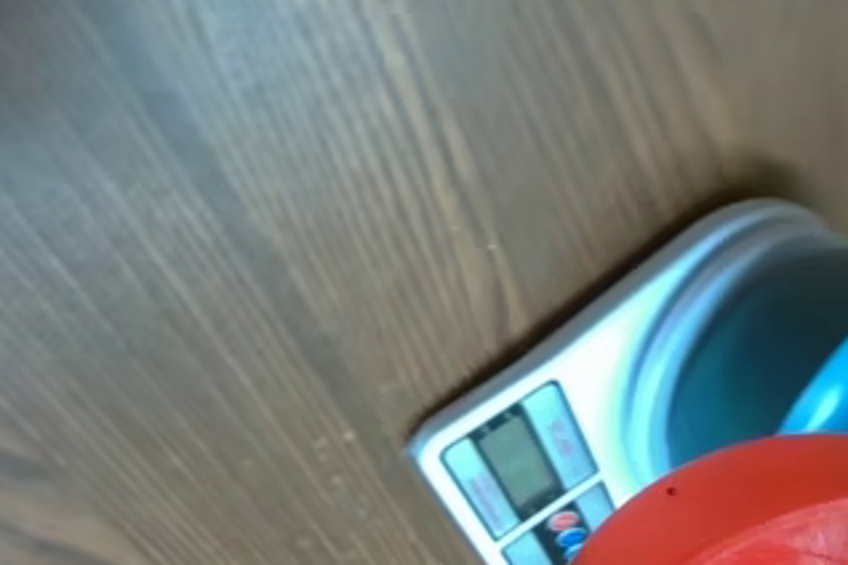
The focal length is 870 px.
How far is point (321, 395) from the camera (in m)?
0.304
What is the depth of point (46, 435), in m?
0.253
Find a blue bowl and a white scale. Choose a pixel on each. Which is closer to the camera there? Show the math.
Blue bowl: at (793, 371), depth: about 30.4 cm
White scale: at (542, 446), depth: about 35.7 cm
Depths: 30.4 < 35.7
Closer to the camera: blue bowl
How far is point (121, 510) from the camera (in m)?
0.278
